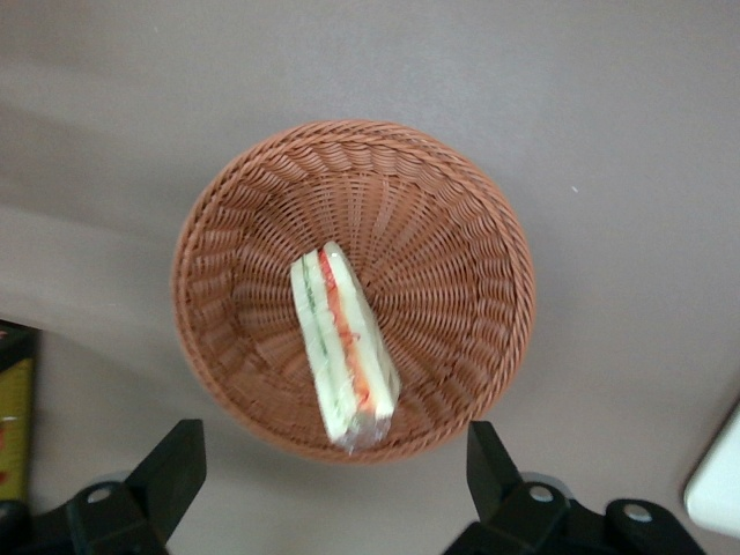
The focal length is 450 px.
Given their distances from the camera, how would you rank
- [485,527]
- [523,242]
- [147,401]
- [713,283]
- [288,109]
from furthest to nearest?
1. [147,401]
2. [713,283]
3. [288,109]
4. [523,242]
5. [485,527]

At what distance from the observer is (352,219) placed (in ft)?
1.251

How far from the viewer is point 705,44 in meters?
0.349

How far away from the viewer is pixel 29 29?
35.1 cm

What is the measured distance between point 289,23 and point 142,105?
13.8 cm

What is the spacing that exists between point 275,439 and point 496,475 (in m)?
0.321

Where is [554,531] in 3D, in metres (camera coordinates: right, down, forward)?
(0.038, 0.051, 0.092)

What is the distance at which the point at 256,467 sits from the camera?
473 mm

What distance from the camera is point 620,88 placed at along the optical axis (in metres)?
0.358

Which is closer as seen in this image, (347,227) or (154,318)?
(347,227)

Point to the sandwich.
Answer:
(342,347)

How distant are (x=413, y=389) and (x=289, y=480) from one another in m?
0.176

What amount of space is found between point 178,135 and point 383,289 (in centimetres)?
21.6

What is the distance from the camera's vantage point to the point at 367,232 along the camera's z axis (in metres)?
0.384

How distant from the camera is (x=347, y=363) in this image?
324 mm

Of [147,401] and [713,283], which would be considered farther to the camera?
[147,401]

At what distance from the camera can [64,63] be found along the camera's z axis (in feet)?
1.173

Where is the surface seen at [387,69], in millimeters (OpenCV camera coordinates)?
(12, -170, 356)

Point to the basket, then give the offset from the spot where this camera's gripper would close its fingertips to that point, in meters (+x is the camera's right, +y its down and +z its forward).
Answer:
(486, 243), offset (0.105, -0.085, 0.206)
